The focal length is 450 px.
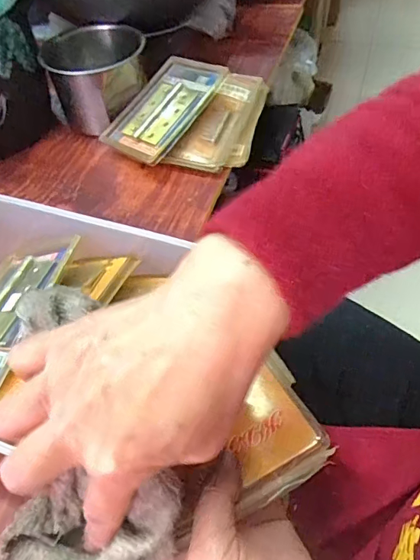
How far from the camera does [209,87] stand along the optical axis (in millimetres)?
625

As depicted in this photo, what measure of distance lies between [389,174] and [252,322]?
0.10 metres

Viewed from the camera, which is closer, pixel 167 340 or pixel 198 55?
pixel 167 340

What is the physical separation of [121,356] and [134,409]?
2.4 centimetres

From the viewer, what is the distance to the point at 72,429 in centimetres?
18.8

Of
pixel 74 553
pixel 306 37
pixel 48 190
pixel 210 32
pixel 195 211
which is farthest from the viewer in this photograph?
pixel 306 37

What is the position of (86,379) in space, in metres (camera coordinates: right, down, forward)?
(-0.053, 0.043, 0.193)

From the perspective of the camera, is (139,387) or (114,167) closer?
(139,387)

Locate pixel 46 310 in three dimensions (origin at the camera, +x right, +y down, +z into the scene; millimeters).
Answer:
(-85, 16, 235)

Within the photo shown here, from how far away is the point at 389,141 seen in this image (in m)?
0.22

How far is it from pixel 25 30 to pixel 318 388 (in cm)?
62.4

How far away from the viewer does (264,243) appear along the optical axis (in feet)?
0.60

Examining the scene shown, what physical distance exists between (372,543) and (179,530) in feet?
0.87

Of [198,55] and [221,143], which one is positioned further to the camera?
[198,55]

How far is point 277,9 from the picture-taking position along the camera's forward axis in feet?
2.94

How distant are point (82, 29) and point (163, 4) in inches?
5.15

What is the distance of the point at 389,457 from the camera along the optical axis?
1.410 ft

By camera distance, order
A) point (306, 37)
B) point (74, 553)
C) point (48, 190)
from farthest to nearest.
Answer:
point (306, 37) > point (48, 190) > point (74, 553)

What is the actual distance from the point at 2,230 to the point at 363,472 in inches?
18.37

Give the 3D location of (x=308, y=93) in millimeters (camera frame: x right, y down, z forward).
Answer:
(238, -453, 1088)

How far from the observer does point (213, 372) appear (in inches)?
7.23

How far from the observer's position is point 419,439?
0.41m

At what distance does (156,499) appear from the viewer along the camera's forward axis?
207 millimetres
